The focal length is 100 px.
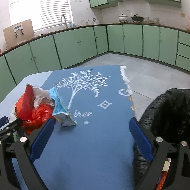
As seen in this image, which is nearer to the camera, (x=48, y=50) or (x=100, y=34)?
(x=48, y=50)

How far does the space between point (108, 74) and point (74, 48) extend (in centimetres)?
162.2

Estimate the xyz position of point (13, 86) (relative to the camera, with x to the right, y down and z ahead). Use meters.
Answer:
(-1.279, -0.118, 1.177)

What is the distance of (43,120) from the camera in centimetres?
18.9

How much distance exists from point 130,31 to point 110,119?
211.6cm

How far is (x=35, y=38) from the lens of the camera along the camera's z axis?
1157 mm

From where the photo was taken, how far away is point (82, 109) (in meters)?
0.24

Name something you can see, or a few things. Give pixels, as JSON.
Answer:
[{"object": "black-lined trash bin", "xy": [189, 116]}]

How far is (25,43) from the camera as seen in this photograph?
109.0 centimetres

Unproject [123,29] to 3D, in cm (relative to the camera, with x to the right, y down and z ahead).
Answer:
(63.2, -138.8, 174.6)

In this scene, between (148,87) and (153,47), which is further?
(153,47)

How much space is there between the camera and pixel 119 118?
7.92 inches

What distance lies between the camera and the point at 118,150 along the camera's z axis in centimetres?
14.8

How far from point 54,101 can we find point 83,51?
1886 mm

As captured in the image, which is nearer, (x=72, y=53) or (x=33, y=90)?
(x=33, y=90)

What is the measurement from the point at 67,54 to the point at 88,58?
0.51 metres

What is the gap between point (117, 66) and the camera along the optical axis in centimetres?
41.5

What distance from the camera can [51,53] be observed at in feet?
4.79
